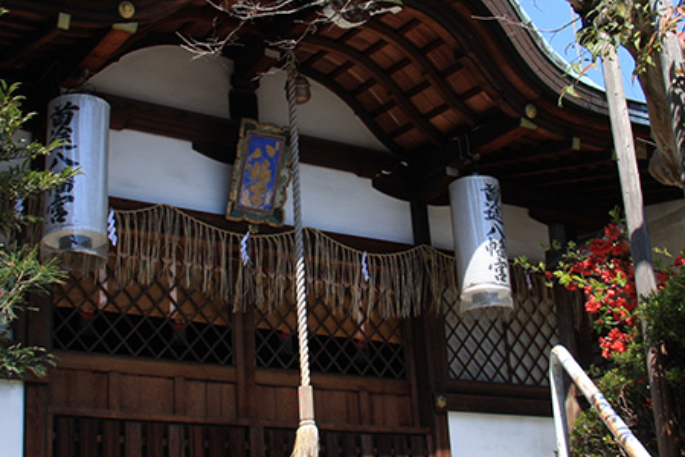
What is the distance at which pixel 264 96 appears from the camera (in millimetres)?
9368

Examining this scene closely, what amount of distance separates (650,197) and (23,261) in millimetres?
7538

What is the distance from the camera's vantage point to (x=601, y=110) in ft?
30.3

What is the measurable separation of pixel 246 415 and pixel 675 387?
4.17 m

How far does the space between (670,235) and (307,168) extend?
12.4 feet

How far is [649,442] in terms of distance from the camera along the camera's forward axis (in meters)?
5.75

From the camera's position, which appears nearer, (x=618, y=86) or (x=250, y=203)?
(x=618, y=86)

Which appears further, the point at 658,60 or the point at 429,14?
the point at 429,14

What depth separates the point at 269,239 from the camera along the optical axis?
8746 mm

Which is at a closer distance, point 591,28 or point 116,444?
point 591,28

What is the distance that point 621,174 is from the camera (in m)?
6.27

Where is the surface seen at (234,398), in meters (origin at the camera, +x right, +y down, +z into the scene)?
(-0.81, 1.27, 8.65)

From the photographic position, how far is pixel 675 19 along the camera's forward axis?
473 centimetres

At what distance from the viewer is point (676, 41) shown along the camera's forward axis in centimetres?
532

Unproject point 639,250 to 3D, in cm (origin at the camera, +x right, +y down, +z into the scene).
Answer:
(155, 11, 596)

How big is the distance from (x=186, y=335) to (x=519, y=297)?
10.1 feet

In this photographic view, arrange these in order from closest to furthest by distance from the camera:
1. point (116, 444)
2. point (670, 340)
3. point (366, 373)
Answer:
point (670, 340), point (116, 444), point (366, 373)

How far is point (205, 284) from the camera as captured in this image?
8.42 metres

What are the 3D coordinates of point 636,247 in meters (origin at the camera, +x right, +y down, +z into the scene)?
(1.53, 0.10, 5.96)

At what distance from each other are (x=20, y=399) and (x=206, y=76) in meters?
2.99

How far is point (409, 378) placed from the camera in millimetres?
9574

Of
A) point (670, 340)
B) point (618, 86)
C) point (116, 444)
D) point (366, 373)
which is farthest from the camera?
point (366, 373)

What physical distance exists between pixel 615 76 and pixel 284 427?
385 centimetres
